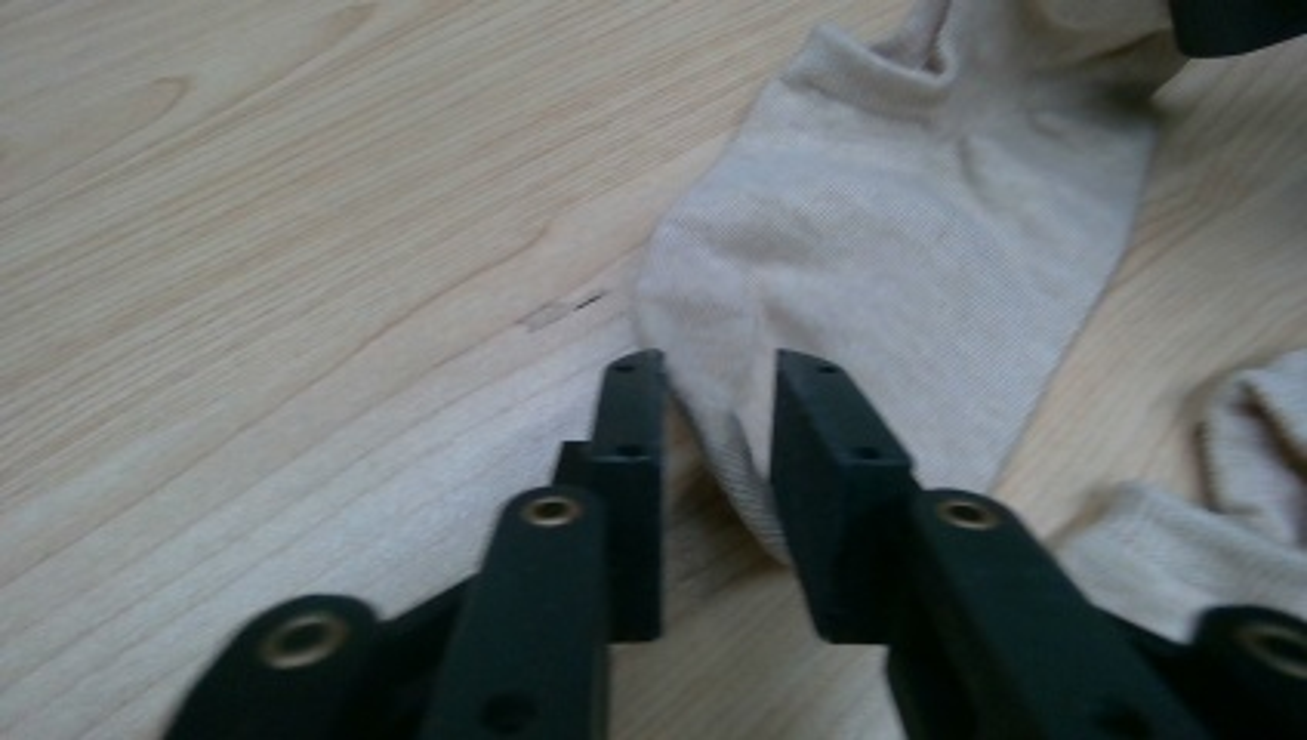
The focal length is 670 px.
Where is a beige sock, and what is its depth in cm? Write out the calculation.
Pixel: (895, 235)
Opposite edges: (734, 144), (1072, 337)
Apparent size = sqrt((1072 - 734)^2 + (337 - 144)^2) = 389 px
Real size ≈ 8.2 cm
Depth = focal length * real size / apparent size = 670 * 8.2 / 389 = 14.1 cm
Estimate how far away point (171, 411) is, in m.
0.12
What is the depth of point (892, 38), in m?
0.17
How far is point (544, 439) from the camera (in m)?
0.12
